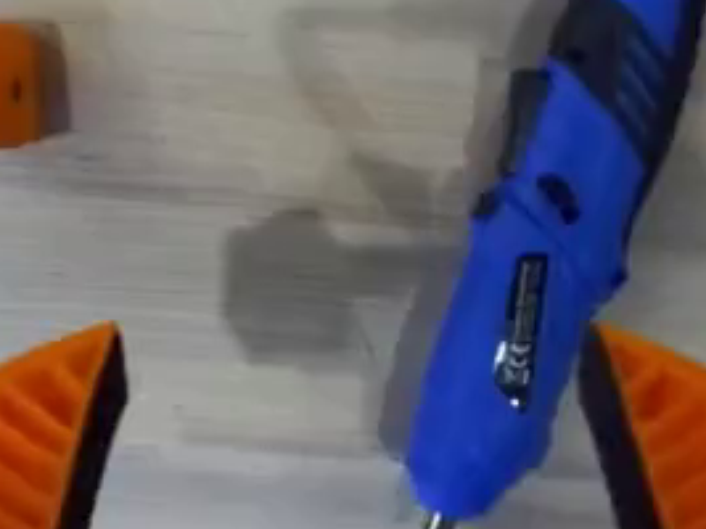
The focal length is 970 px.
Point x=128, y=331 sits 35.5 cm from the camera.
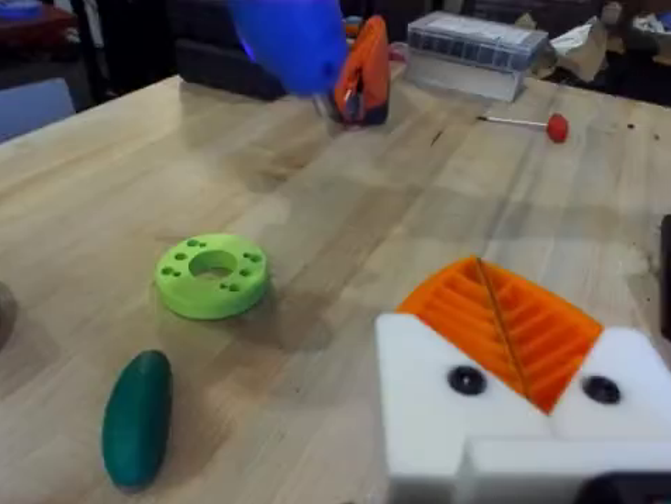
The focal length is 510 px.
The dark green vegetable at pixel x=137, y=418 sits 28.9 cm from the camera.
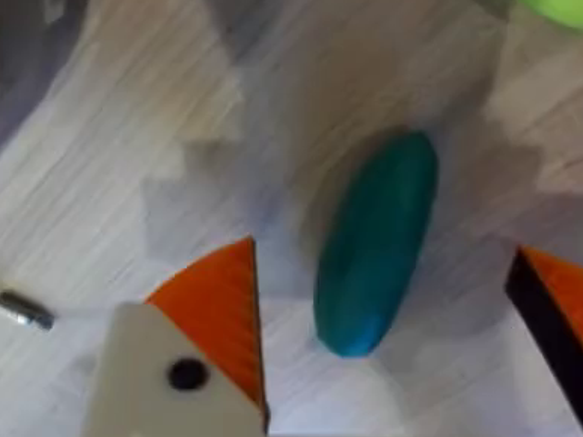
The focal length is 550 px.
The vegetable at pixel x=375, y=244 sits 17.9 cm from the camera.
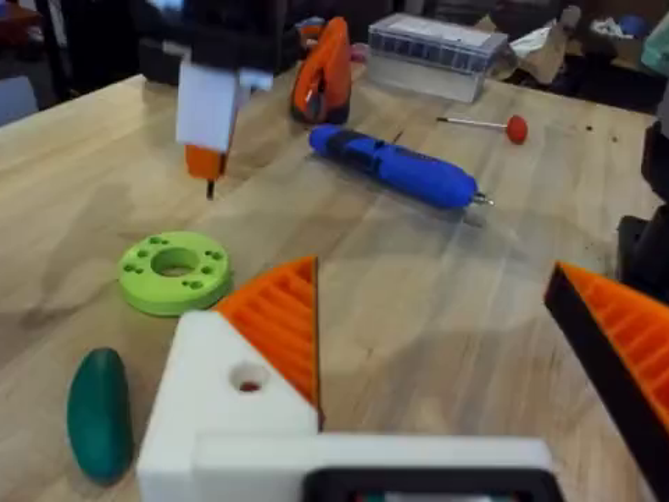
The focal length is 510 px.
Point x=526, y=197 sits 59.1 cm from the camera.
